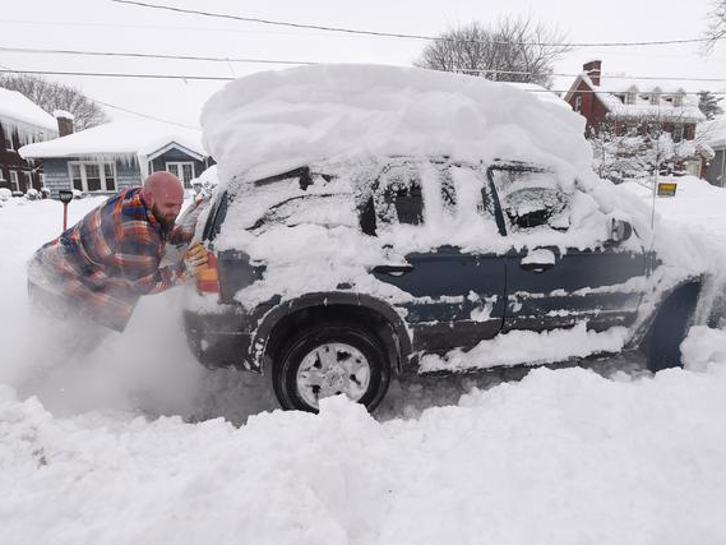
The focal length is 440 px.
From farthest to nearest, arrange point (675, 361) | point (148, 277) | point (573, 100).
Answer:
point (573, 100), point (675, 361), point (148, 277)

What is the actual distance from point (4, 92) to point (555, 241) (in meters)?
39.5

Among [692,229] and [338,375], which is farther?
[692,229]

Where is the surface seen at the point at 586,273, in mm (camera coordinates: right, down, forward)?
(1642, 10, 3343)

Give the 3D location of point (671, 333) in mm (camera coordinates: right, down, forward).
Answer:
(2541, 505, 3768)

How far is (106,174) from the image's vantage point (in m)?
24.6

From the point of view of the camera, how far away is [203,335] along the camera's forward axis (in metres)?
2.89

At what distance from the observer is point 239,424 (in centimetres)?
323

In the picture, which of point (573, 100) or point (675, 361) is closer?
point (675, 361)

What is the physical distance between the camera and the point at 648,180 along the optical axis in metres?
22.3

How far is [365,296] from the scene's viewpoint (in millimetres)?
2956

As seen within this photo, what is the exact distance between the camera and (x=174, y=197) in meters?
3.09

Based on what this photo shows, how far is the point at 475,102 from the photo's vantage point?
11.2 ft

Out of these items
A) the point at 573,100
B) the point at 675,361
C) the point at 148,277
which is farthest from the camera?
the point at 573,100

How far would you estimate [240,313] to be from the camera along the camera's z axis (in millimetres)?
2871

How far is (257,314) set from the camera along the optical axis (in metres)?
2.88

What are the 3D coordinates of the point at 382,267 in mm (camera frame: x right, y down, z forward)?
(124, -34, 2949)

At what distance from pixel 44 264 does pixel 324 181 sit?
2213 millimetres

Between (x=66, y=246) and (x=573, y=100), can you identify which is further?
(x=573, y=100)

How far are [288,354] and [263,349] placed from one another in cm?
18

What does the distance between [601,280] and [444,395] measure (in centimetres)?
146

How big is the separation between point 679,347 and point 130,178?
26.7 meters

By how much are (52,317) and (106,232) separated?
2.69 ft
